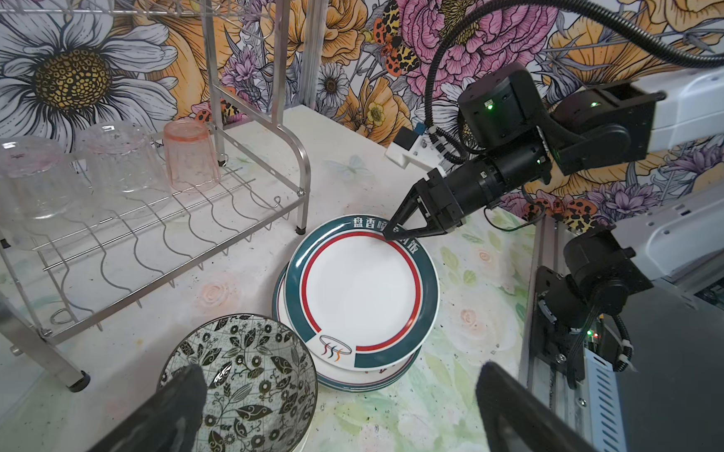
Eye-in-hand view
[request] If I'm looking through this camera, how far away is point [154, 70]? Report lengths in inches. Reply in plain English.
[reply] Somewhere near 19.2 inches.
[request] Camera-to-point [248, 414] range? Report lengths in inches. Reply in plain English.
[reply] Roughly 9.4 inches from the viewpoint.
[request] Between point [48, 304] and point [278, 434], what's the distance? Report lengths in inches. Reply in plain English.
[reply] Around 12.1 inches, point to point.
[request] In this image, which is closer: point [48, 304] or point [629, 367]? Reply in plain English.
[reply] Going with point [48, 304].
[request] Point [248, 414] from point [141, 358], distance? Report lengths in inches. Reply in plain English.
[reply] Around 5.9 inches, point to point.
